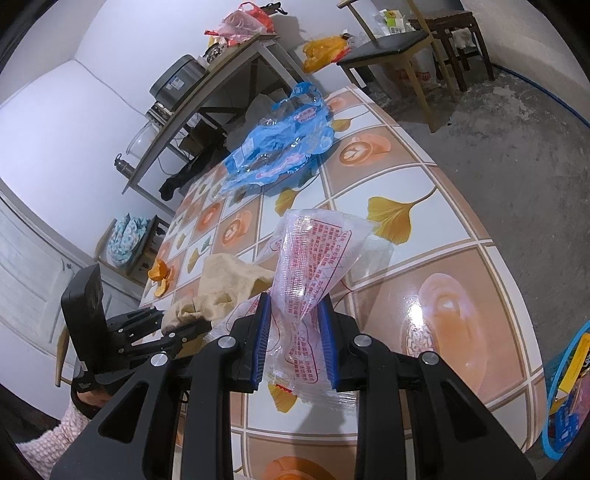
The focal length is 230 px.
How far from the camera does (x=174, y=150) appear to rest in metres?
1.552

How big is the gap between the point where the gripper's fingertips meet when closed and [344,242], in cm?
4.6

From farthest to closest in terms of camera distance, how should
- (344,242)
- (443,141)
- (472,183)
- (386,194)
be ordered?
(443,141) > (472,183) > (386,194) > (344,242)

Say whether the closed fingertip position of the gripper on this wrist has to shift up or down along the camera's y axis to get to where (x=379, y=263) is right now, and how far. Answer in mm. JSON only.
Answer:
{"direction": "up", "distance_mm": 22}

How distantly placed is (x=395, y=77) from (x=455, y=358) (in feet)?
4.652

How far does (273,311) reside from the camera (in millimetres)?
116

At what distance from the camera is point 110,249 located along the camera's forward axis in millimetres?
1294

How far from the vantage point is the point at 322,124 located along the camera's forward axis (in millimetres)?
274

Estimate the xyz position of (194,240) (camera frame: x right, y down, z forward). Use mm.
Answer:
(-188, -4, 402)

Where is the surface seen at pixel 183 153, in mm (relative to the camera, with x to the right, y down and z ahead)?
(-957, -772, 1705)

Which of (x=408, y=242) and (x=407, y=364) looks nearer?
(x=407, y=364)

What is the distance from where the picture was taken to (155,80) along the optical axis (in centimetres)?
157.6

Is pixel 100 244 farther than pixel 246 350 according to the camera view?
Yes

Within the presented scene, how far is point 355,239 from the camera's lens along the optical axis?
0.121 m

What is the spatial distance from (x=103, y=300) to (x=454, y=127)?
2589 millimetres

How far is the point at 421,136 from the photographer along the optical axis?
32.21 inches

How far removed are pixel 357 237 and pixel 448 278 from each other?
0.200 feet

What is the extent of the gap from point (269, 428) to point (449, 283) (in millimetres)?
154

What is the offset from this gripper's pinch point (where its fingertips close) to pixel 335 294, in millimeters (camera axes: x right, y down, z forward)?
(28, 0, 26)

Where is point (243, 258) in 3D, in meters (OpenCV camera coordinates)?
(-0.059, 0.019, 0.261)

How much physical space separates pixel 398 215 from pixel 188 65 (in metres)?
1.092

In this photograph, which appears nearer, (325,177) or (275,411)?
(275,411)

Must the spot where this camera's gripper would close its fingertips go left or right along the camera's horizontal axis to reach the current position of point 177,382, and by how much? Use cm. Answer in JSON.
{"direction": "left", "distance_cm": 4.2}

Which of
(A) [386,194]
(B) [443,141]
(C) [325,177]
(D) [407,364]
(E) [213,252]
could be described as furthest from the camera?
(B) [443,141]

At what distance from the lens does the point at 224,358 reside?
0.068 m

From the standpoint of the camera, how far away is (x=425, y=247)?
129 mm

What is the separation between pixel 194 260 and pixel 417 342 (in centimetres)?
34.2
